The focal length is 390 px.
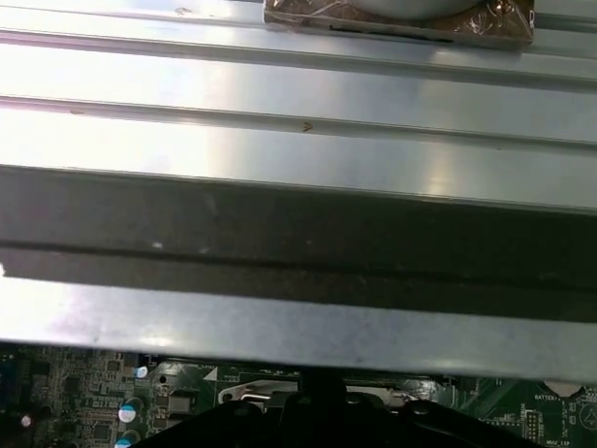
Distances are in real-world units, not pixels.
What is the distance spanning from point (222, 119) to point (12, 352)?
16.0 cm

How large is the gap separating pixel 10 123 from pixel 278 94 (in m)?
0.155

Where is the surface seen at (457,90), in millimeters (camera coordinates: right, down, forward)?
(96, -80, 232)

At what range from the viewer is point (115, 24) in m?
0.225

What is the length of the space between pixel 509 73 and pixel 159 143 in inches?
8.38

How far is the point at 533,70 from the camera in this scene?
23.3 cm

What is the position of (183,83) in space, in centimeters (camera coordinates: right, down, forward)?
(-6.7, -8.2, 22.4)

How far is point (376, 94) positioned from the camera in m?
0.230

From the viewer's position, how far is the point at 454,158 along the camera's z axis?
0.228 metres

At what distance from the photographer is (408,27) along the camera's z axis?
8.75 inches

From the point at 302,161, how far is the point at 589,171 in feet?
0.562

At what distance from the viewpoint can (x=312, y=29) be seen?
228mm

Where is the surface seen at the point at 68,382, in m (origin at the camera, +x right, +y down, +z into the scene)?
(-0.109, 0.075, 0.179)

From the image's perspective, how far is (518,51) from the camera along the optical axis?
0.234 meters

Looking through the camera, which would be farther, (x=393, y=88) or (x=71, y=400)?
(x=393, y=88)

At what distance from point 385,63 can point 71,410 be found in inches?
9.79

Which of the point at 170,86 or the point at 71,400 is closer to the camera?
the point at 71,400

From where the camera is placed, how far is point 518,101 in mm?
232

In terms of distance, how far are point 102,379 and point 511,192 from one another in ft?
0.789

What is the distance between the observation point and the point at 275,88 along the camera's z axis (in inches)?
8.94

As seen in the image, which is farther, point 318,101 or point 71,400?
point 318,101
